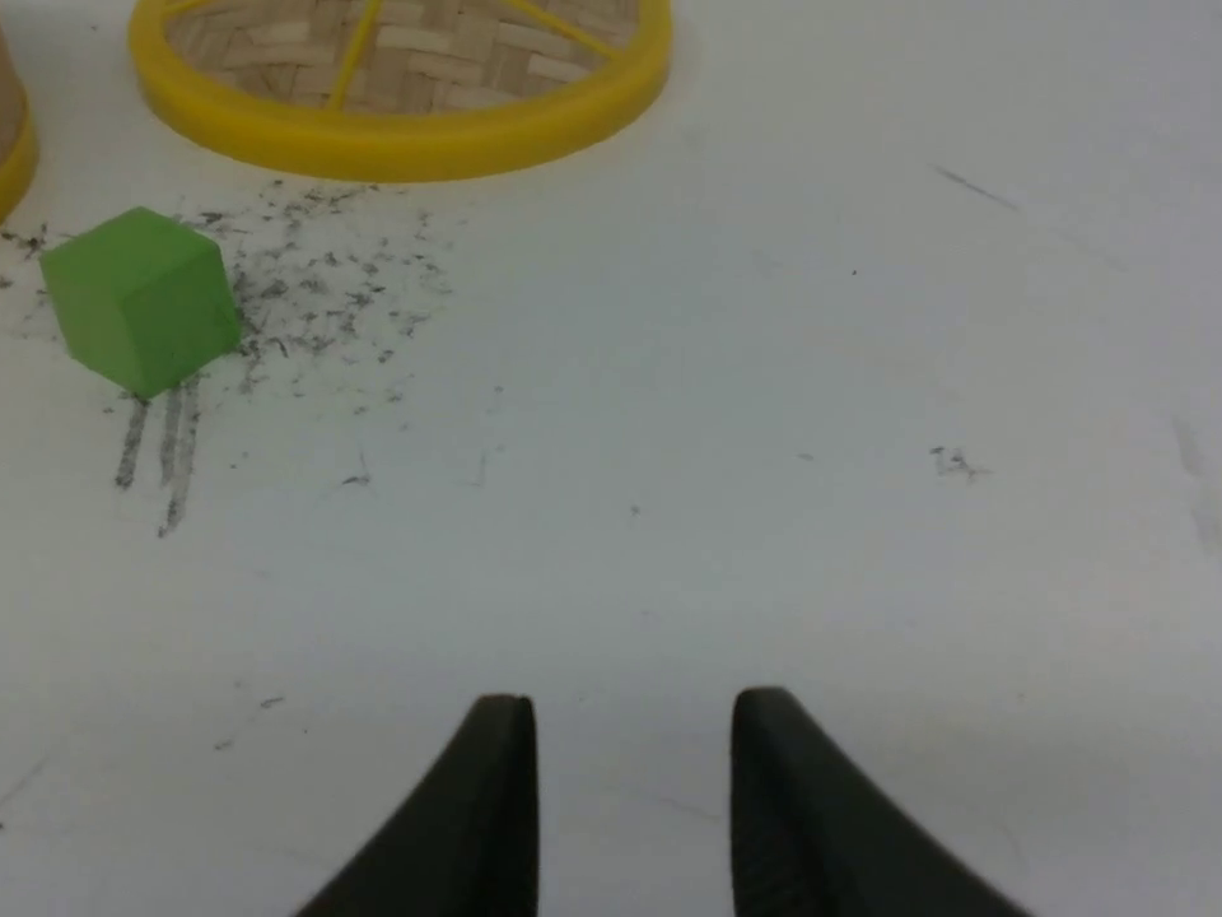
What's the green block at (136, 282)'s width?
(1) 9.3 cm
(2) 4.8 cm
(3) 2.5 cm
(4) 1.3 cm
2
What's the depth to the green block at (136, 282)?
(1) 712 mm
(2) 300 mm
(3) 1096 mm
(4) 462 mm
2
